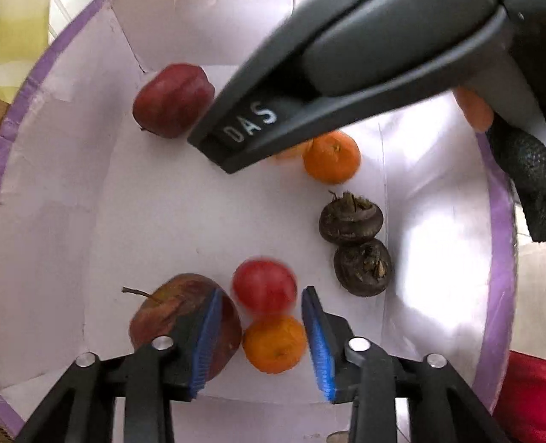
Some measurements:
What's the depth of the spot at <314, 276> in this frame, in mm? Depth: 171 millimeters.
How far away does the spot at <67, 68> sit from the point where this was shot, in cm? Somewhere near 11.4 centimeters.
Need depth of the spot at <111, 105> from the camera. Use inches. Roughly 6.9 inches from the viewpoint.
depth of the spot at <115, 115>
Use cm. That's 18.3 centimeters.
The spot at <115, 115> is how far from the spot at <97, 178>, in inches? About 2.3 inches apart.
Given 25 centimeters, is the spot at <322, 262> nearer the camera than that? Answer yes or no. Yes.
